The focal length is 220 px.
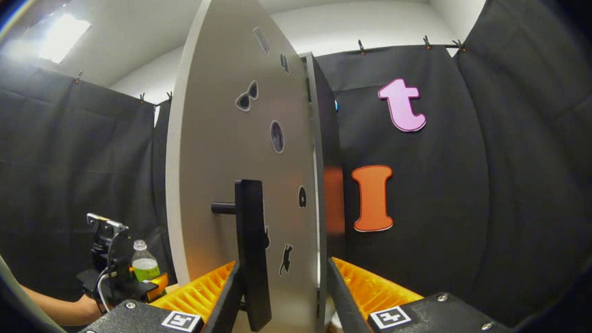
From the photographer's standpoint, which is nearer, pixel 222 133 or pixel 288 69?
pixel 222 133

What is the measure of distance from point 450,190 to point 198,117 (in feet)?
2.14

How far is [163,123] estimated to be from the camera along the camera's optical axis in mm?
1049

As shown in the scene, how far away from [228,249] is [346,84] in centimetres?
67.4

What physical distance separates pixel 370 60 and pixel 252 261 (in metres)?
0.76

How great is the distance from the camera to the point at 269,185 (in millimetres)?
227

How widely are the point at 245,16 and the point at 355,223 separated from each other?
618 millimetres

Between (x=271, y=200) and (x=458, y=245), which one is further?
(x=458, y=245)

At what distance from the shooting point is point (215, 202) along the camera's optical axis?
0.15 metres

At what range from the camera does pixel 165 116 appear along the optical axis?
41.87 inches

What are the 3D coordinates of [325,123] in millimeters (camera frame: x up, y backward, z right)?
(90, -399, 56)

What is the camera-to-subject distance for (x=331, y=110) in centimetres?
47.8

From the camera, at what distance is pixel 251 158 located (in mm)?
201

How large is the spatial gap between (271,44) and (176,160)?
0.24 metres

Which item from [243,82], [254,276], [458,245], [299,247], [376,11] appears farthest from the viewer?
[376,11]

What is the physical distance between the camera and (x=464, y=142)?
1.670 feet

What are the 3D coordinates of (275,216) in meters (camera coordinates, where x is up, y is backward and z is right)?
(-0.063, -0.236, -0.022)

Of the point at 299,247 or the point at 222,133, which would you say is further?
the point at 299,247

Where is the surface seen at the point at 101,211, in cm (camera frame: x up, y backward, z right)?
(-30.7, -86.8, -111.9)

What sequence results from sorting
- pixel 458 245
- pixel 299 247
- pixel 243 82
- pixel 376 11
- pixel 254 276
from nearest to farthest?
pixel 254 276
pixel 243 82
pixel 299 247
pixel 458 245
pixel 376 11

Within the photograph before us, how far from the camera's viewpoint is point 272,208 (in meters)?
0.23

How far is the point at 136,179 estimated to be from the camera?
964mm

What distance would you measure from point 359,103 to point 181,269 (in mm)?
670
